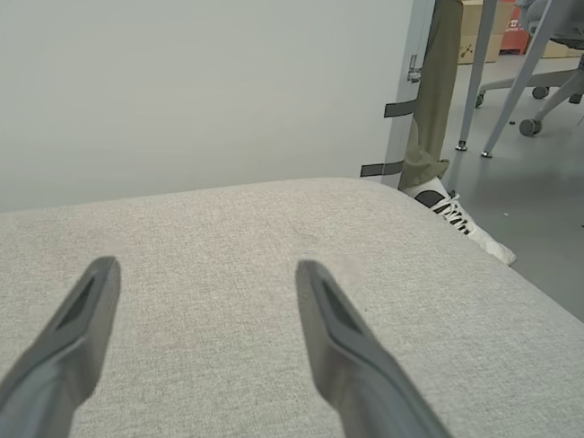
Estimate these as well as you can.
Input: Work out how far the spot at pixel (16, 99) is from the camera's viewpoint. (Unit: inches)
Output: 18.6 in
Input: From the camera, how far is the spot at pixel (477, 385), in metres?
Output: 0.267 m
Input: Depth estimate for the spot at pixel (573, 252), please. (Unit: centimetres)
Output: 114.5 cm
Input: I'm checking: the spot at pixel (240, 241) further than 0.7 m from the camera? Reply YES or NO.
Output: NO
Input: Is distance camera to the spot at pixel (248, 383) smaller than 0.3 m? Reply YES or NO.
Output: YES
